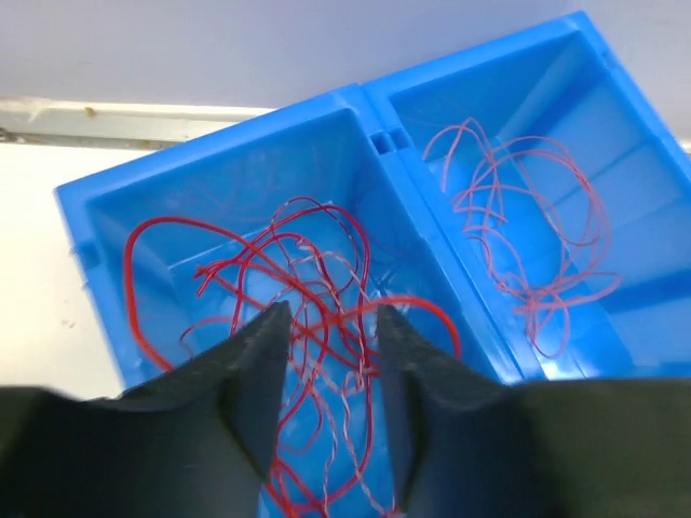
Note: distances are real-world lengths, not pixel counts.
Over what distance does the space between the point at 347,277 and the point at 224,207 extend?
0.097 meters

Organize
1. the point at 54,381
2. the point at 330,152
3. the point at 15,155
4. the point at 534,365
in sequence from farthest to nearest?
the point at 15,155
the point at 54,381
the point at 330,152
the point at 534,365

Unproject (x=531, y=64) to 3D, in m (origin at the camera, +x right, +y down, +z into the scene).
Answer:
(0.113, -0.124, 0.257)

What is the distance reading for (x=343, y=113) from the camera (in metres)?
0.213

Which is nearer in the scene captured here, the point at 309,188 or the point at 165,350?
the point at 165,350

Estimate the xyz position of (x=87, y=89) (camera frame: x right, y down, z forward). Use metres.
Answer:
(-0.196, -0.132, 0.314)

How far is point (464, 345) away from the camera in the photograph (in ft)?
0.327

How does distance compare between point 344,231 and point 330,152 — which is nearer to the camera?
point 330,152

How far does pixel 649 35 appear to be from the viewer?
0.880 feet

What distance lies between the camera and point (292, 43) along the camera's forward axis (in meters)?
0.274

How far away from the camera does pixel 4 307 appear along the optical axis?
271mm

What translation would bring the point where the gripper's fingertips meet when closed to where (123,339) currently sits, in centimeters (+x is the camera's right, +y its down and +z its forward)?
(-8.6, 1.4, 2.2)

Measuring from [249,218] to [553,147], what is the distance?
0.218 metres

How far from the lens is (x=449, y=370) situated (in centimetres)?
9.0

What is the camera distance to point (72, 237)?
180mm

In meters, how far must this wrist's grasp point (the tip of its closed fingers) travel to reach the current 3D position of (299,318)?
0.141

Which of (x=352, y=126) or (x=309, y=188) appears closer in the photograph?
(x=352, y=126)

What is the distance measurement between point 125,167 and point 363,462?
21.7cm

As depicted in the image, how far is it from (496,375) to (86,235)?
0.576 feet

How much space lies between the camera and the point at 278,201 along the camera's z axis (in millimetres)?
267

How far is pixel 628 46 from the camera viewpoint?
277 millimetres

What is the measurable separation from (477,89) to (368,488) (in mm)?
256

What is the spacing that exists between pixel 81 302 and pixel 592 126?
35.1cm

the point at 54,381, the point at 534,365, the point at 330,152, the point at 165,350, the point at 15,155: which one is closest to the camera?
the point at 534,365

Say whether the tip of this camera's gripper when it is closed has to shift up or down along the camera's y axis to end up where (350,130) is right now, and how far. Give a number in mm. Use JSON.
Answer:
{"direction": "up", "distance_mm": 87}

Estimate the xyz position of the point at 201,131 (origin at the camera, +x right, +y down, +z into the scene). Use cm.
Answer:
(-11.6, -10.6, 33.2)

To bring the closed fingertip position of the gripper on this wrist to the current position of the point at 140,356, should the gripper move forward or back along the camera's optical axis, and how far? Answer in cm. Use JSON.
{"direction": "forward", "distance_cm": 2.2}
